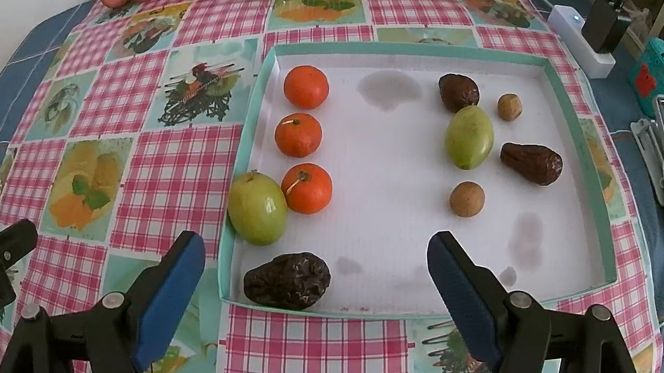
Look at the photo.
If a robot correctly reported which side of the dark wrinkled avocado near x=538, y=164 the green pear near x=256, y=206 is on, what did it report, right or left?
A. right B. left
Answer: B
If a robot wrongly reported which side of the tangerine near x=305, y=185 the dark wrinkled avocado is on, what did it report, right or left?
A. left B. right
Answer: A
